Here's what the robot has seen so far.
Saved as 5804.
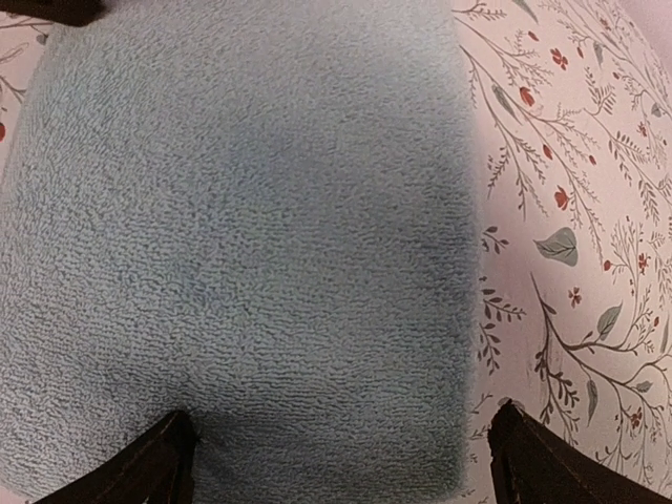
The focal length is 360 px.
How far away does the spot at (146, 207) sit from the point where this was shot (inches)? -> 3.7 inches
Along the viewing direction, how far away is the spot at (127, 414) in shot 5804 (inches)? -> 3.3 inches
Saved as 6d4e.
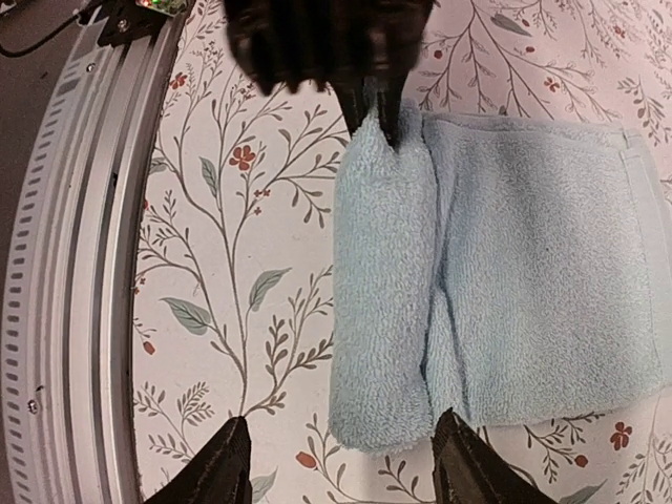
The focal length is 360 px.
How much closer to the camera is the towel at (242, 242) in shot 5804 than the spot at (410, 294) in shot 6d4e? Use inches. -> 1.2 inches
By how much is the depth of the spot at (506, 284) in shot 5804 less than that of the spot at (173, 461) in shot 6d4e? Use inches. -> 0.9 inches
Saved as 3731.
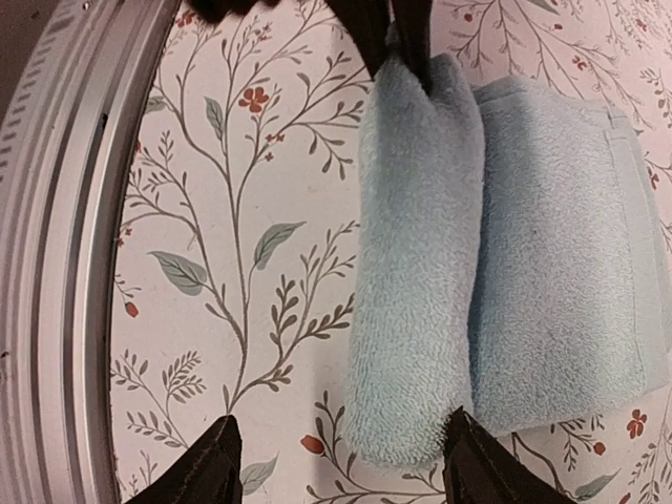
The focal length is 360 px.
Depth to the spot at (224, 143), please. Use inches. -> 6.5 inches
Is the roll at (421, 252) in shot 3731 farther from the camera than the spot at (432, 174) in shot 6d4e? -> No
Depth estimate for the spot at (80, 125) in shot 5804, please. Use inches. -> 3.5 inches
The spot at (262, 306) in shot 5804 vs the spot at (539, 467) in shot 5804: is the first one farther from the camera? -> Yes
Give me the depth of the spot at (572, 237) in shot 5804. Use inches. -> 6.0 inches
